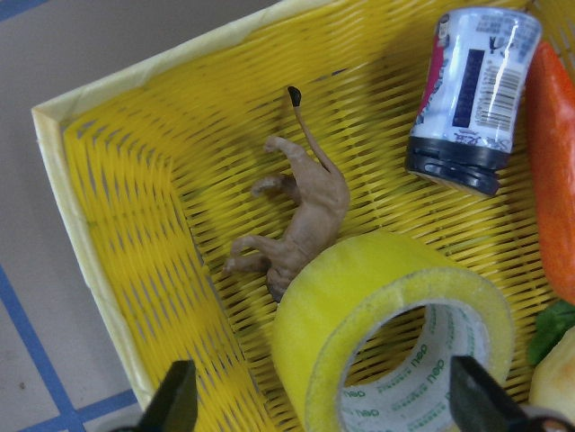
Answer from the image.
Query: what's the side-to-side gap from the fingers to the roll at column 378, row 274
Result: 2.6 cm right
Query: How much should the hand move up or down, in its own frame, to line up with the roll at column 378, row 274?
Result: 3.2 cm up
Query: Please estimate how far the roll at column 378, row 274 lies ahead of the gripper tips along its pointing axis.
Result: 1.9 cm
